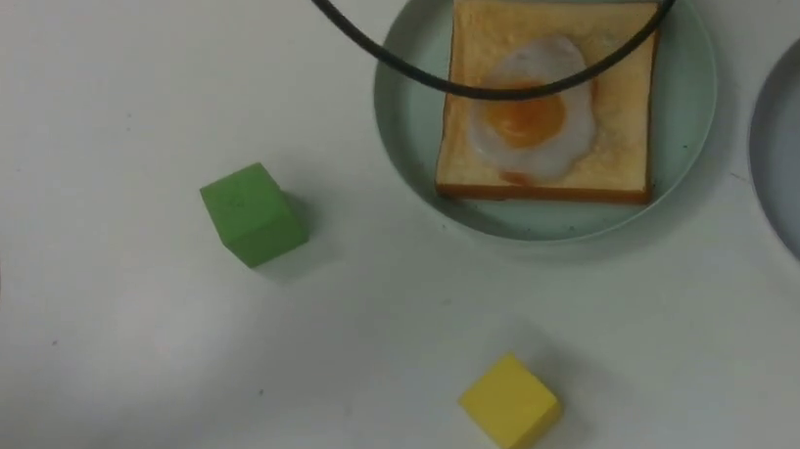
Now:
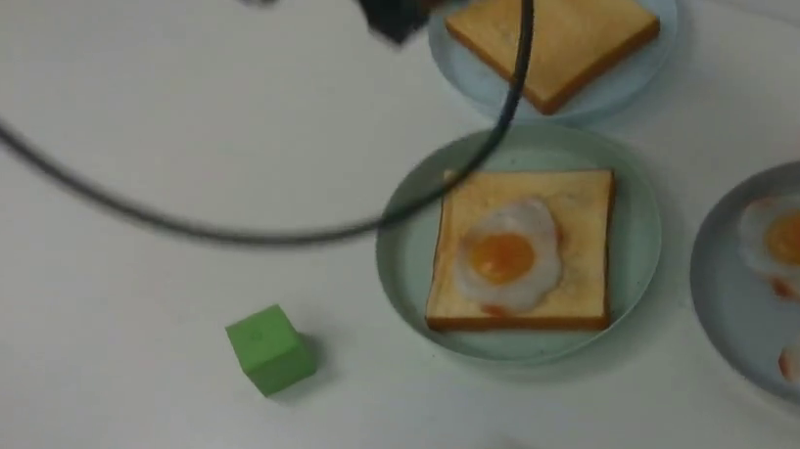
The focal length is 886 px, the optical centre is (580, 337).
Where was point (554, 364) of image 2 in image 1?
[585, 243]
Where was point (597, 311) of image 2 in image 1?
[638, 184]
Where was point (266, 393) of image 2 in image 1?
[251, 265]
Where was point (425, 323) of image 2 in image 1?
[435, 189]
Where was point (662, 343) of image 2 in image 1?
[711, 222]
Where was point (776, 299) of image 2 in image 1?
out of view
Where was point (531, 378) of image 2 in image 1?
[558, 258]
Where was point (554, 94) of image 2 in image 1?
out of view
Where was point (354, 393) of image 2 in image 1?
[354, 269]
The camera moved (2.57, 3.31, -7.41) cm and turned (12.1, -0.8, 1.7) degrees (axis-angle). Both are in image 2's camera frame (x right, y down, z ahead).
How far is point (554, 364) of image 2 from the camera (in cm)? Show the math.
In image 1: (585, 243)
Lens distortion: small
Corrected for the turn = (585, 243) rotated by (-12.1, 0.8, -1.7) degrees = (597, 430)
Disparity in y = 430 - 364 = 66 px
Pixels from centre = 430 - 337 = 93 px
Depth = (focal length · move down - pixels from centre · move ahead) / disparity = (886 · 3.31 - 93 · (-7.41)) / 66 = (2932.66 - (-689.13)) / 66 = 3621.79 / 66 = 54.9 cm
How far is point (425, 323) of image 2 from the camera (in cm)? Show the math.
In image 1: (435, 189)
Lens distortion: small
Corrected for the turn = (435, 189) rotated by (-12.1, 0.8, -1.7) degrees = (448, 382)
Disparity in y = 382 - 323 = 59 px
Pixels from centre = 382 - 337 = 45 px
Depth = (focal length · move down - pixels from centre · move ahead) / disparity = (886 · 3.31 - 45 · (-7.41)) / 59 = (2932.66 - (-333.45)) / 59 = 3266.11 / 59 = 55.4 cm
